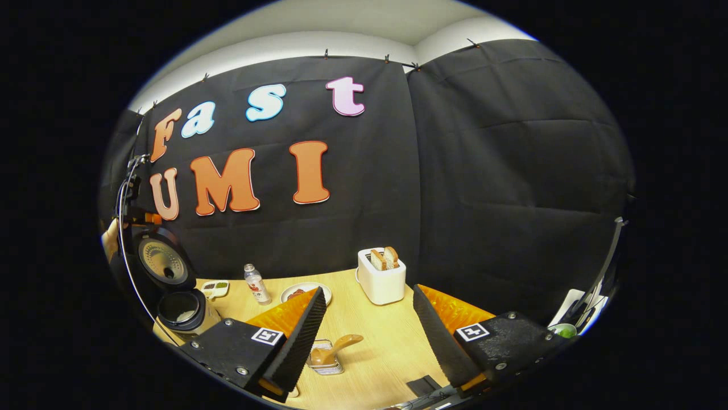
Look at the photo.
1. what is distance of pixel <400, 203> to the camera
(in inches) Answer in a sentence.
The camera is separated from pixel <400, 203> by 36.4 in.
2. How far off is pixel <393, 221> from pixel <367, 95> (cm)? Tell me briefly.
Straight-line distance, pixel <367, 95> to pixel <393, 221>: 77.0 cm.
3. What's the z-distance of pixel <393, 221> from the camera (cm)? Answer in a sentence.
From the lens, pixel <393, 221> is about 93.1 cm away.
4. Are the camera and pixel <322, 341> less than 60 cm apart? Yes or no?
Yes.
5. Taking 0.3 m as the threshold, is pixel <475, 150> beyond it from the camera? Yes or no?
Yes.
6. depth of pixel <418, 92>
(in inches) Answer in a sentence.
From the lens, pixel <418, 92> is about 33.0 in away.
